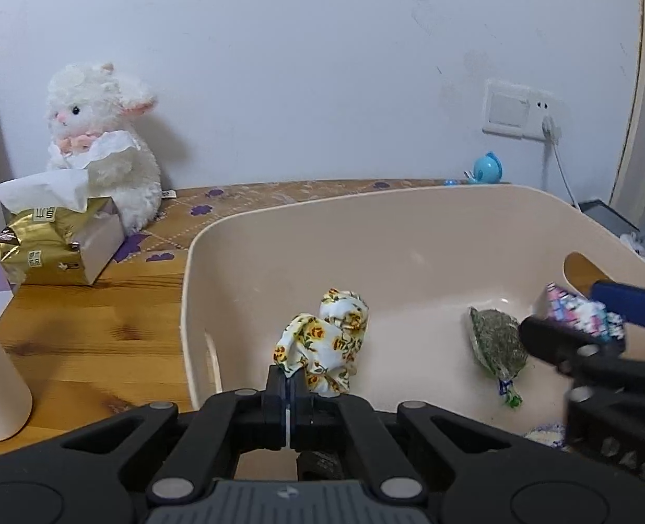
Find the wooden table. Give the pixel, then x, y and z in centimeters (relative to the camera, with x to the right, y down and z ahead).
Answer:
[79,327], at (-22.5, 6.0, 30.7)

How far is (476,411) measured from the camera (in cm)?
24.9

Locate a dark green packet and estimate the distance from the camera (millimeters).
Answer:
(496, 348), 270 millimeters

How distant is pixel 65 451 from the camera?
0.058m

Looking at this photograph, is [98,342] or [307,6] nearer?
[98,342]

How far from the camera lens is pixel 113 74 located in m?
0.385

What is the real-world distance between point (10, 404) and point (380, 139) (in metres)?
0.559

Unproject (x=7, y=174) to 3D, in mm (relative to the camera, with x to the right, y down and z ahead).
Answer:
(-514, -155, 474)

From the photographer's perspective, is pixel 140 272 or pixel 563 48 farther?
pixel 563 48

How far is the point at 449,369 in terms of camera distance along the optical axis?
0.281 metres

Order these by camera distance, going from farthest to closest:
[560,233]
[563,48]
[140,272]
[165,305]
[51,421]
1. [563,48]
2. [140,272]
3. [165,305]
4. [560,233]
5. [51,421]

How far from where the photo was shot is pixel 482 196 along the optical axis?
11.48 inches

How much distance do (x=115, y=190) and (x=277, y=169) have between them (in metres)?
0.243

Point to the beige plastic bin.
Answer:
[204, 275]

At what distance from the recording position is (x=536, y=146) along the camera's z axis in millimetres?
599

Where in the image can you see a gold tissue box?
[58, 244]

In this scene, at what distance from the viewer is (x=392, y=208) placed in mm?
273

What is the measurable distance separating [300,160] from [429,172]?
0.209 metres

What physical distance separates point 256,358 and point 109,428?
21.2cm

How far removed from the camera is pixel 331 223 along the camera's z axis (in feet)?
0.860

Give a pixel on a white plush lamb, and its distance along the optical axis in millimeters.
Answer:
(105, 155), 380 millimeters

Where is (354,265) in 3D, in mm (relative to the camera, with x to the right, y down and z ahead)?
(24, 3, 285)
